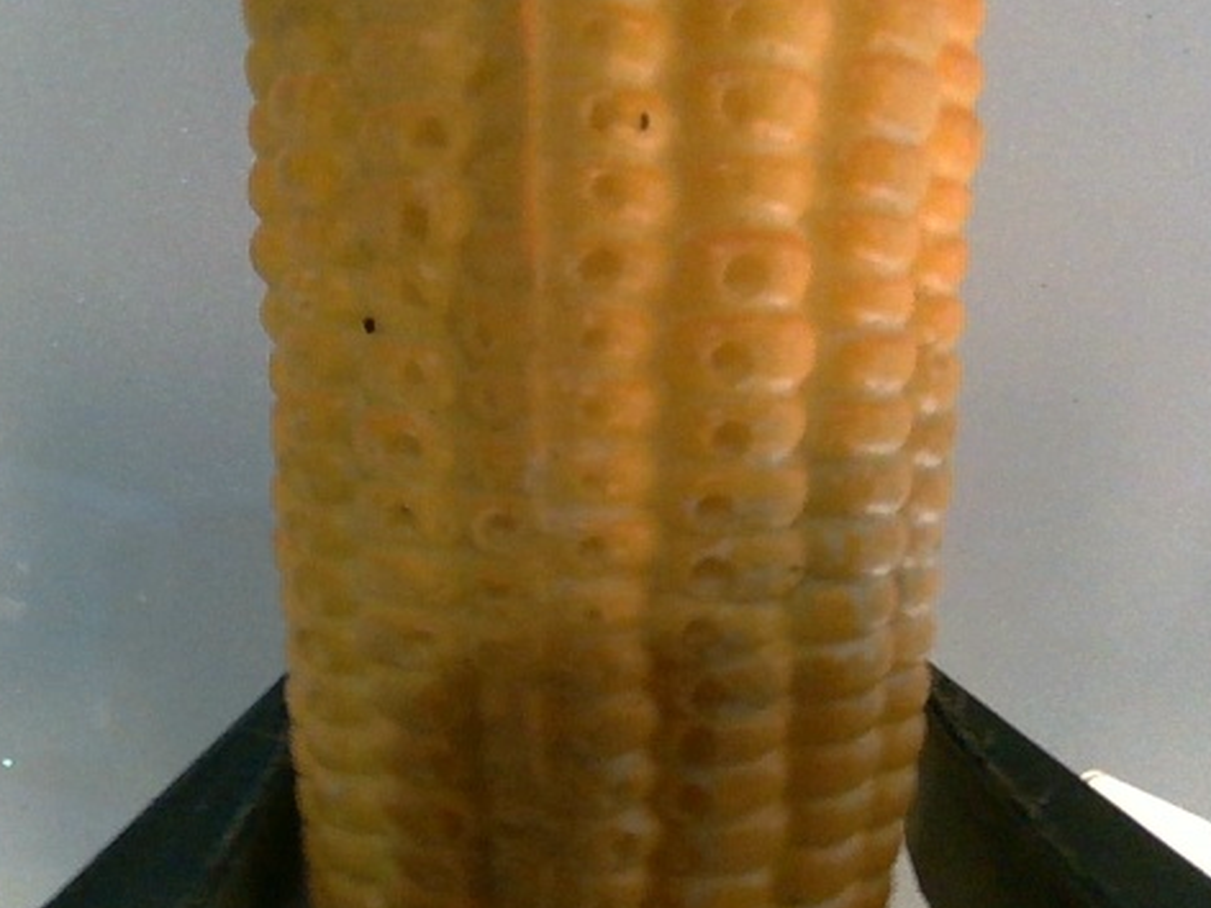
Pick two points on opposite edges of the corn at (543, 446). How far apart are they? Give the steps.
Actual size: about 4.4 cm
Endpoints: (275, 446), (948, 446)
Apparent size = 948 - 275 = 673 px
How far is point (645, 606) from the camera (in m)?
0.06
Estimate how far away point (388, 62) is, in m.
0.06
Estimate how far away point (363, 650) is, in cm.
6.5
